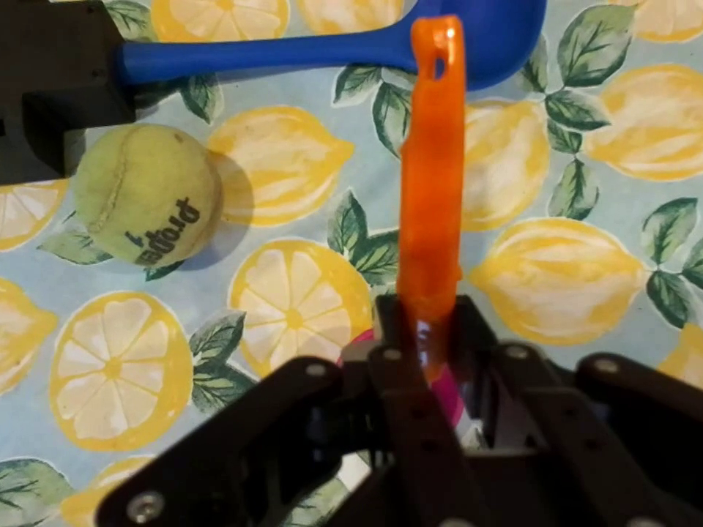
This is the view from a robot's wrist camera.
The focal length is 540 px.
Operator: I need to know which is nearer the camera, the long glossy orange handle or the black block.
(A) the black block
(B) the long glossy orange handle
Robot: B
